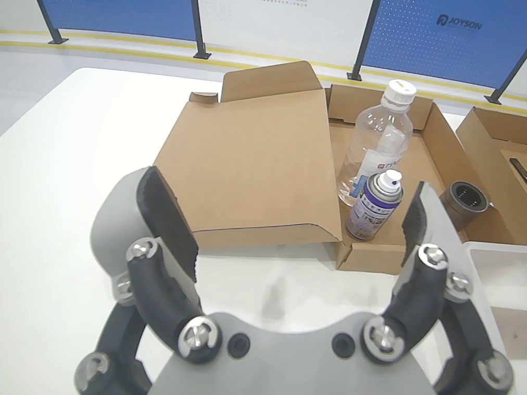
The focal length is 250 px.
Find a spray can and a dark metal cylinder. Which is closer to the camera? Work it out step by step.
Spray can: pixel (380, 198), depth ≈ 26.7 cm
Dark metal cylinder: pixel (463, 201), depth ≈ 32.4 cm
Comparison: 26.7 < 32.4
Closer: spray can
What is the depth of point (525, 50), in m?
2.049
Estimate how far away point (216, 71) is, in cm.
214.6
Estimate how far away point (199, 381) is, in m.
0.051
